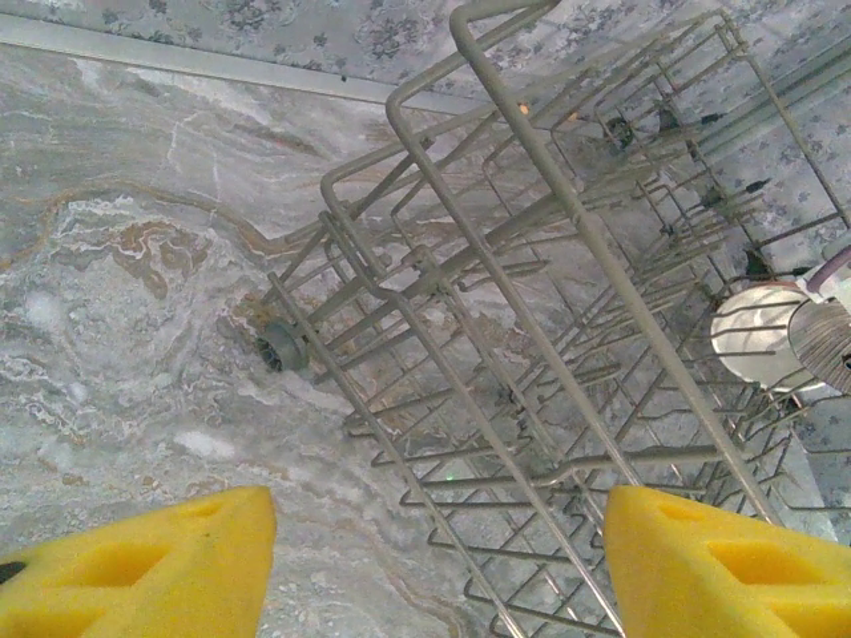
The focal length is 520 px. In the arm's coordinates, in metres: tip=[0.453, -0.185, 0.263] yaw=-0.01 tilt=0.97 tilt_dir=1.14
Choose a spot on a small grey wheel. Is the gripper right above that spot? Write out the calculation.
Small grey wheel: pixel (282, 348)
Going straight down, the gripper lands at: (213, 534)
Offset right in the picture ≈ 0.016 m
Offset up in the picture ≈ 0.099 m
Picture right, in the arm's axes = (cos(yaw), sin(yaw)) = (cos(-0.01), sin(-0.01)) = (1.000, -0.010)
Picture up, in the arm's axes = (-sin(yaw), cos(yaw)) = (0.010, 1.000)
Move = offset right * picture right + offset up * picture up = 0.016 * (1.000, -0.010) + 0.099 * (0.010, 1.000) = (0.017, 0.099) m
New position = tip + move = (0.453, -0.185) + (0.017, 0.099) = (0.470, -0.086) m
Distance to move = sqrt(0.017^2 + 0.099^2) = 0.100 m
Lined up (within 0.02 m)? 0.100 >= 0.02, so no
